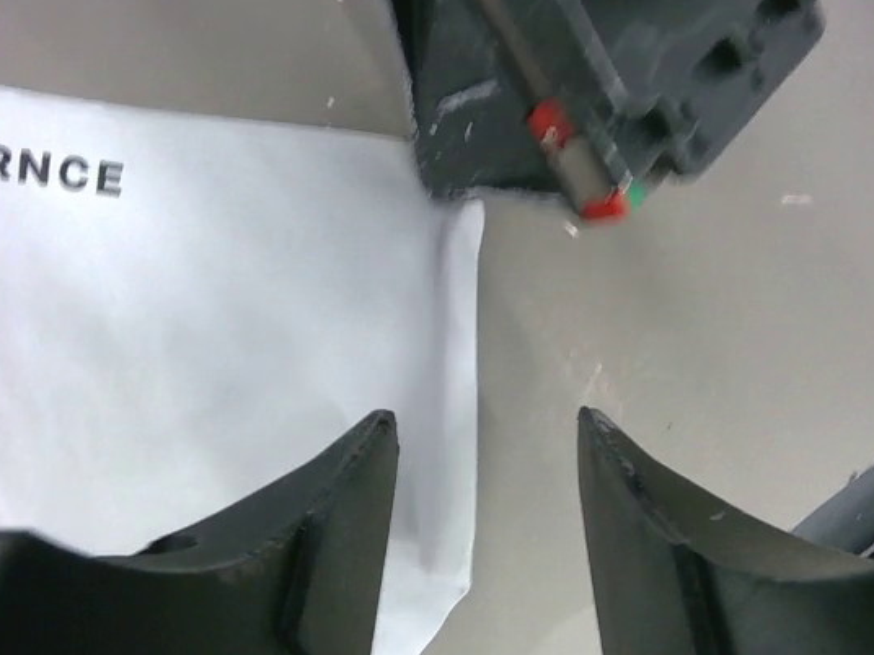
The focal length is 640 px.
tool tip to the fabric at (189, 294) - 3.3 in.
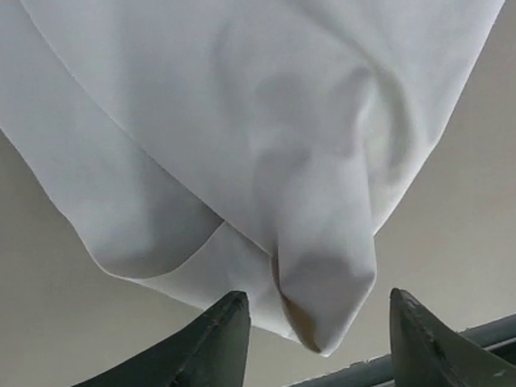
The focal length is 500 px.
tool tip to the fabric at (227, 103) - 2.5 in.
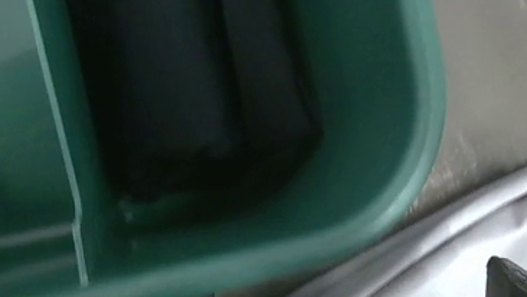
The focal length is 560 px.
tool tip to the dark cloth at (202, 103) - 2.3 in.
